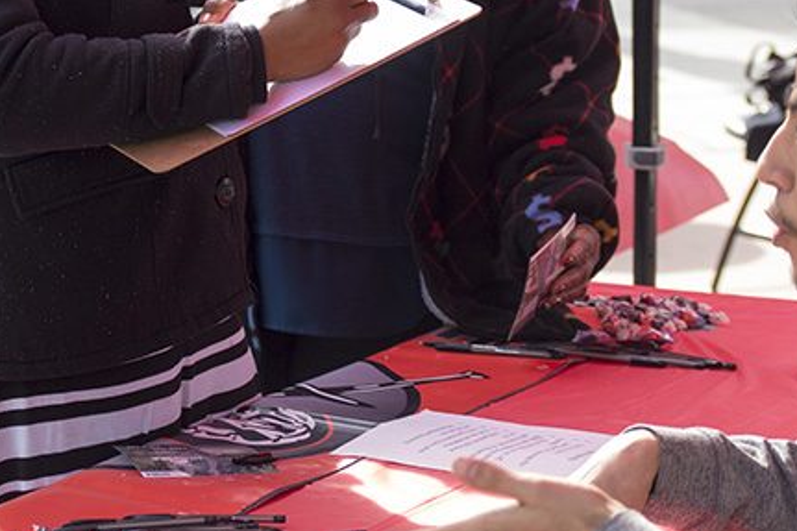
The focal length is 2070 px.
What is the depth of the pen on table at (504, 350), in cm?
285.0
